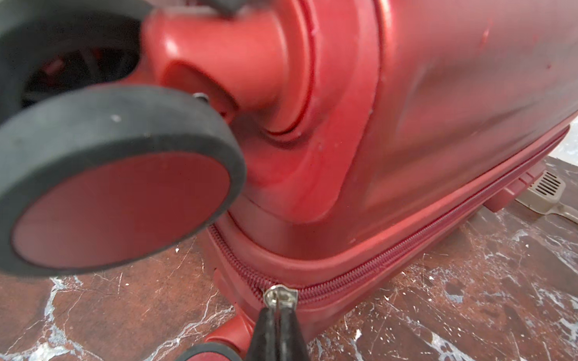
Question: What depth would a depth sensor at the camera report for pixel <353, 98>? Report lengths in cm. Just the number.
Answer: 6.5

Question: What's the straight distance from pixel <494, 32> over to the zipper at <355, 275>? Report lengths in cm. Just the number.
Answer: 9.6

Question: Tell me how far it is between pixel <527, 224> and pixel <353, 98>. Report lengths in cm. Just the number.
Answer: 44.8

Question: Estimate the distance that separates pixel <533, 253> and pixel <280, 343>. Report lengths in cm. Just the number.
Answer: 40.5

Question: Pixel <494, 32> — depth? Report lengths in cm. Just the number.
Answer: 8.1

Question: quick q: the zipper at <355, 275> under 30 centimeters from the cam? (yes/no)
Answer: yes

Question: Need to know how much deeper pixel <533, 253> is than pixel <280, 343>. Report lengths in cm. Just the number.
Answer: 26.6

